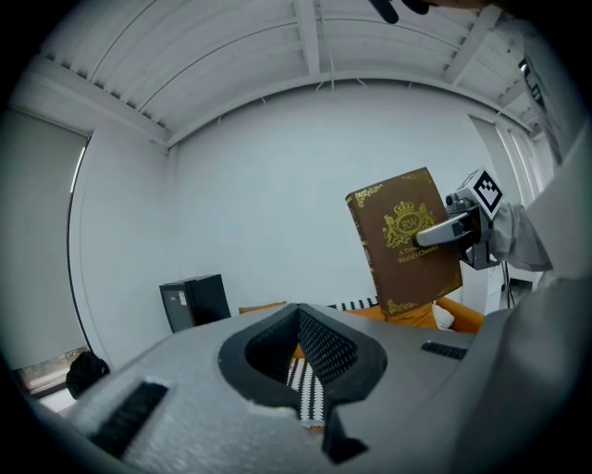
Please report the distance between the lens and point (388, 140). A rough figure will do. 97 centimetres
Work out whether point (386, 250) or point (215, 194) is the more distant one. point (215, 194)
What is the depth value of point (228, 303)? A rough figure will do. 112 centimetres
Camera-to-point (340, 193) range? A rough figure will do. 102 centimetres
